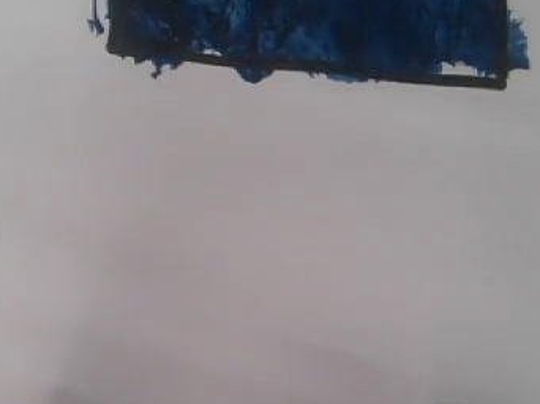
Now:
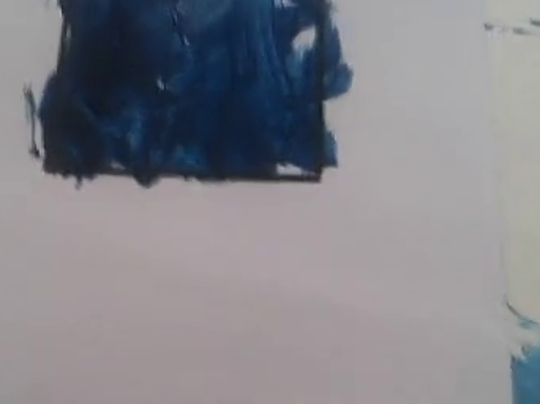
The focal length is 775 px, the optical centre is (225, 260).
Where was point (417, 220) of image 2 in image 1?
out of view
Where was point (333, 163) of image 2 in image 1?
[523, 65]
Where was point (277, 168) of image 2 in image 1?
[440, 66]
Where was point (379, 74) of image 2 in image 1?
out of view
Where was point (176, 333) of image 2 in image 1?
[292, 282]
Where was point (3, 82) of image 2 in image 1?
out of view
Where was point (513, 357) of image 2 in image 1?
out of view
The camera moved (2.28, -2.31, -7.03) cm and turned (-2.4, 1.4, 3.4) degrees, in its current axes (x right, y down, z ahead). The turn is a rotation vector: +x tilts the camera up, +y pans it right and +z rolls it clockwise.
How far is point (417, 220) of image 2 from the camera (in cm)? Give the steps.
Same point in image 1: out of view, so can't triangulate
Depth: about 22.9 cm
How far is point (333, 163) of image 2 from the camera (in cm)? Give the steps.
Same point in image 1: (523, 65)
Lens distortion: small
With the camera's turn undone = (523, 65) rotated by (2.4, -1.4, -3.4) degrees = (492, 15)
Parallax in x = 492 - 333 = 159 px
Pixels from centre = 492 - 225 = 267 px
Depth = (focal length * move right - pixels from centre * move ahead) / parallax = (775 * 2.28 - 267 * (-7.03)) / 159 = (1767 - (-1877.01)) / 159 = 3644.01 / 159 = 22.9 cm
